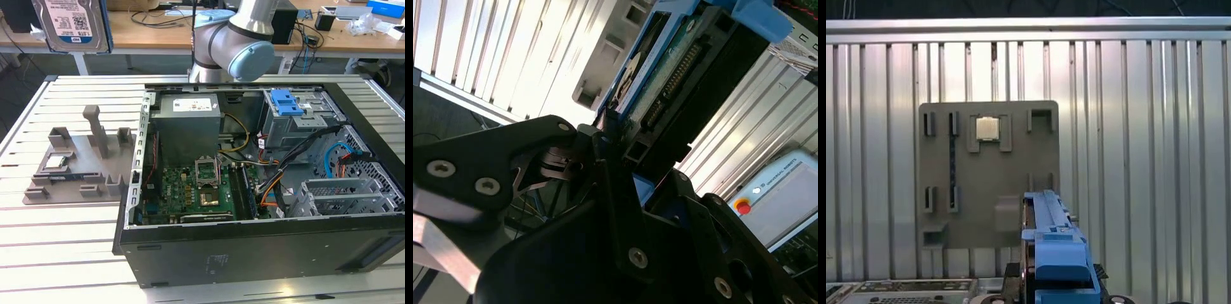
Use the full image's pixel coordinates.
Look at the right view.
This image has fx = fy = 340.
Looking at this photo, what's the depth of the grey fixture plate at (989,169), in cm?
I'd say 50.6 centimeters.
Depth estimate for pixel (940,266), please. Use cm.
51.2 centimeters or so.
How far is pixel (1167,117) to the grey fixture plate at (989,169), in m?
0.284 meters or so.
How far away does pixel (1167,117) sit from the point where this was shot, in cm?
Pixel (1167,117) sits about 52.2 centimeters away.
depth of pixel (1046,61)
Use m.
About 0.523 meters.
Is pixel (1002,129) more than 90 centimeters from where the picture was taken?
No
